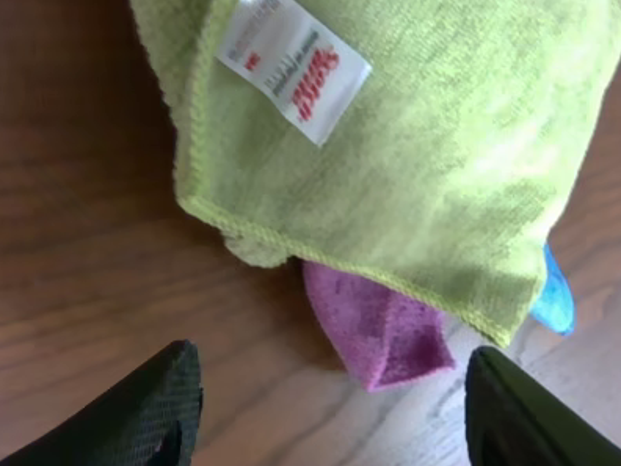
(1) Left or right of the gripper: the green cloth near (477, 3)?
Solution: right
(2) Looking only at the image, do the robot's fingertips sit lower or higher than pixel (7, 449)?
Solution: higher
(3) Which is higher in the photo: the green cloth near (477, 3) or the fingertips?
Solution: the green cloth near (477, 3)
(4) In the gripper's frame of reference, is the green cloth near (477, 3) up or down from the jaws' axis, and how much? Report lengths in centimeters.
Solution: up by 6.3
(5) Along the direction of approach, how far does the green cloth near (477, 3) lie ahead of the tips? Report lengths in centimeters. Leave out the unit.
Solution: 6.2
